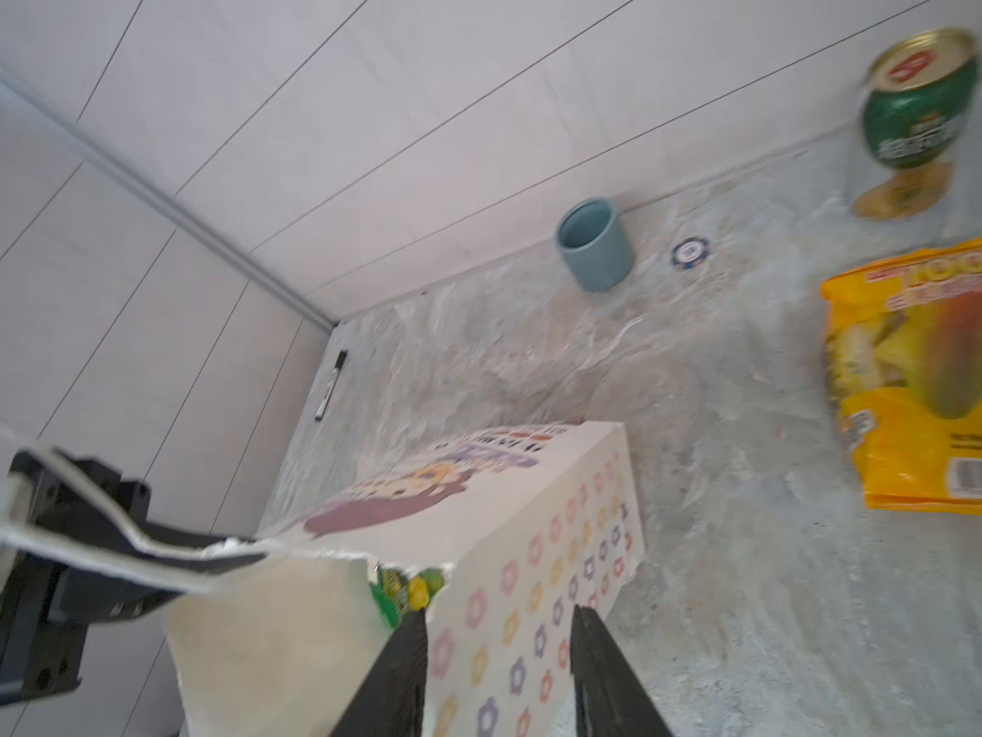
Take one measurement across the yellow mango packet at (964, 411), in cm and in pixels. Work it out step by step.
True span ~ 16.8 cm
Opposite edges: (964, 243), (964, 513)
Span in pixels = 513 - 243 = 270 px
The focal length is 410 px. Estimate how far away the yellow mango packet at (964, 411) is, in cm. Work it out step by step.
Depth = focal length * true span / span in pixels = 410 * 16.8 / 270 = 25.5 cm
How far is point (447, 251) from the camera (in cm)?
70.3
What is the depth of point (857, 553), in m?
0.28
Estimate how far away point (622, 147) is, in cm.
50.7
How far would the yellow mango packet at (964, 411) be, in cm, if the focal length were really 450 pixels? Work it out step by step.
Depth = focal length * true span / span in pixels = 450 * 16.8 / 270 = 28.0 cm
